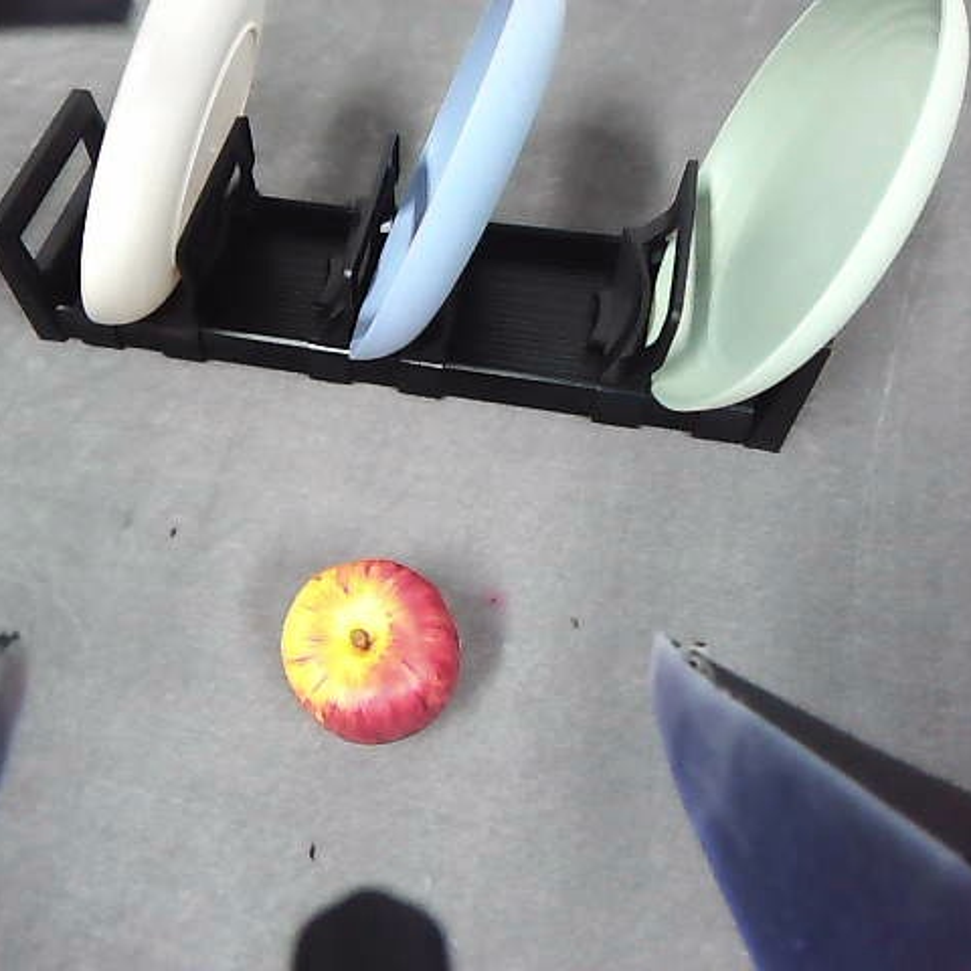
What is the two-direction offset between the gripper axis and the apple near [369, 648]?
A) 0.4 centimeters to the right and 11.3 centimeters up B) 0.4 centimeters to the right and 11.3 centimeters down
B) 0.4 centimeters to the right and 11.3 centimeters down
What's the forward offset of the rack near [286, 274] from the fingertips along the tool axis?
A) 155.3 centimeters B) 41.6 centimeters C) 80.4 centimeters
B) 41.6 centimeters
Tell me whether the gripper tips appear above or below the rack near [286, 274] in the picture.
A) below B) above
A) below
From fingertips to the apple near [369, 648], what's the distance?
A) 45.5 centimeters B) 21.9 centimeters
B) 21.9 centimeters
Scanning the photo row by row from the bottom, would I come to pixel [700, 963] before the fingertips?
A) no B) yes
B) yes
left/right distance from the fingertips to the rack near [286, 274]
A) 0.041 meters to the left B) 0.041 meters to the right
A) 0.041 meters to the left
